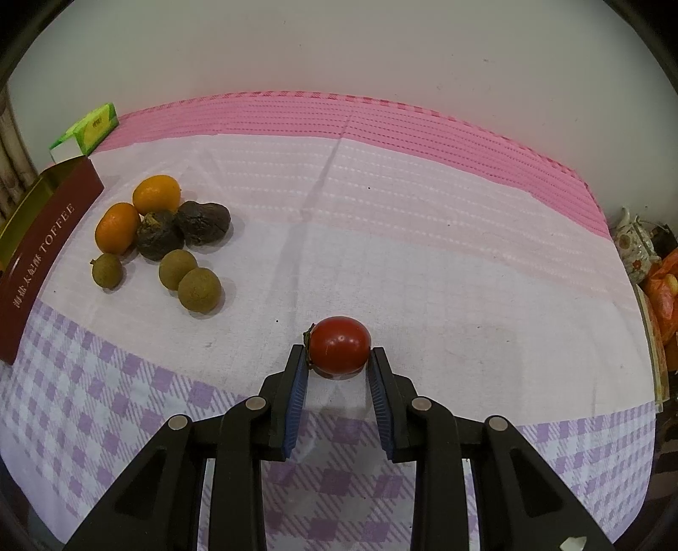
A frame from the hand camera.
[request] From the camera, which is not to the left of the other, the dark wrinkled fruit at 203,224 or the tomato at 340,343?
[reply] the tomato
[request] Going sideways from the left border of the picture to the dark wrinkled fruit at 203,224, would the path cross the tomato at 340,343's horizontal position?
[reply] no
